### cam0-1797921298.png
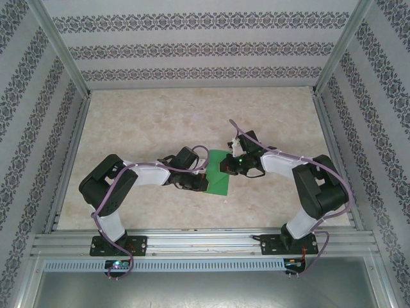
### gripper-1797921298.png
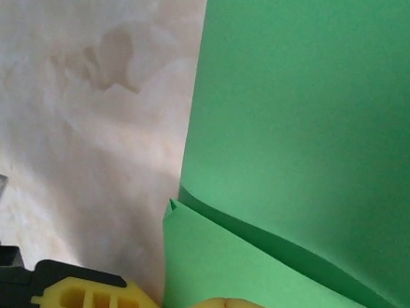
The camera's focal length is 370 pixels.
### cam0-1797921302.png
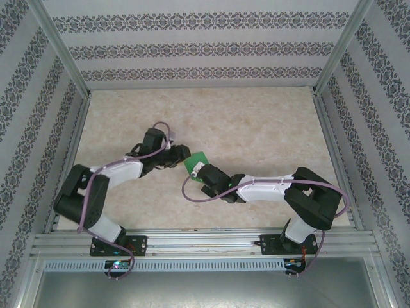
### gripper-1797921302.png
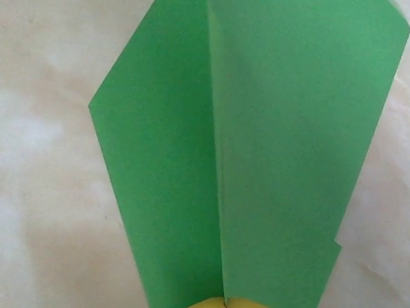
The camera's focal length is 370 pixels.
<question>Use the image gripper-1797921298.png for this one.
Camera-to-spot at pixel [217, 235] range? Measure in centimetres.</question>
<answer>13.9 cm or so.</answer>
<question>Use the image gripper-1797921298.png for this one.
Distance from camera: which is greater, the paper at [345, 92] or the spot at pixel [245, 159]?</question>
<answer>The farther one is the spot at pixel [245, 159].</answer>
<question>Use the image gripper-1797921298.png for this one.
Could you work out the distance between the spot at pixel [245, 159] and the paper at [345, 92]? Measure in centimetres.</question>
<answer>approx 4.0 cm</answer>
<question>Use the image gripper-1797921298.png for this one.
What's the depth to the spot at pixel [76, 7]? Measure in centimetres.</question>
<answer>Looks like 18.5 cm.</answer>
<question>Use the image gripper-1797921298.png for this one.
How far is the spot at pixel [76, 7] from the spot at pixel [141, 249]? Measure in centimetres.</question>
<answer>They're about 12.2 cm apart.</answer>
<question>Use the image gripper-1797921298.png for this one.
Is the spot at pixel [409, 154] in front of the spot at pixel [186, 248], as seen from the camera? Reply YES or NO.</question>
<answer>YES</answer>
